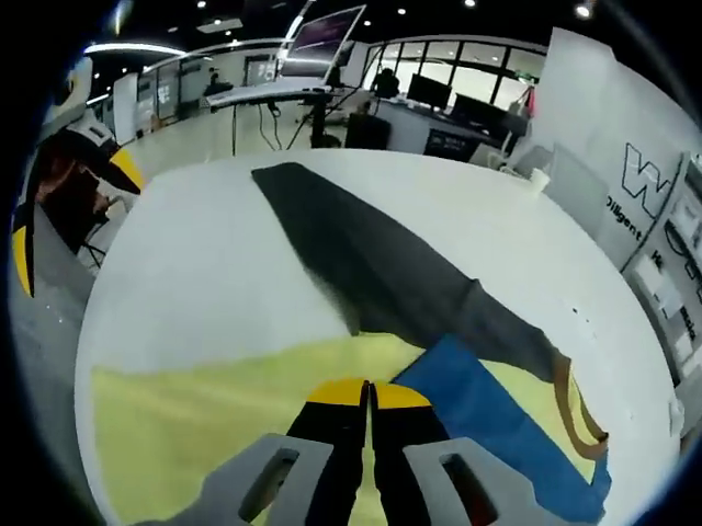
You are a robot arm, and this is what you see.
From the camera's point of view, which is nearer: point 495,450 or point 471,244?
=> point 495,450
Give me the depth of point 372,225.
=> 247 mm
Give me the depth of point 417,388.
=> 133 mm
